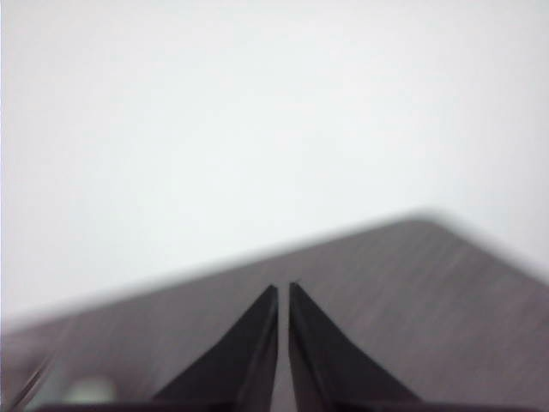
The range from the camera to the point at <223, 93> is 66.0 cm.
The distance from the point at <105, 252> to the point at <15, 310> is 19.4 cm.
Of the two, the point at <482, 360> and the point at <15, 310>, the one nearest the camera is the point at <482, 360>.
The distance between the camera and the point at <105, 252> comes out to 72.6 cm.
